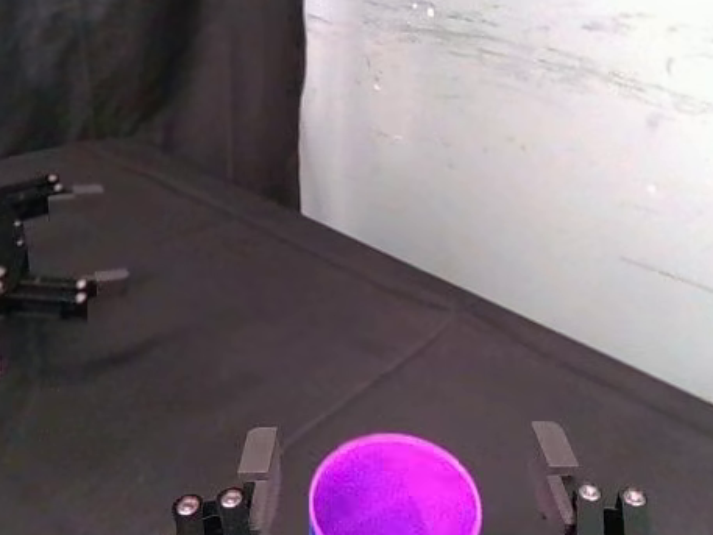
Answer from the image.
At what distance from the camera does point (220, 518) appear? 150mm.
which is nearer, point (351, 192) or point (450, 308) Point (450, 308).
Would point (595, 226) be farther from the viewpoint than point (16, 478)? Yes.
Depth comparison between point (163, 14) and point (85, 264): which is farther? Point (163, 14).
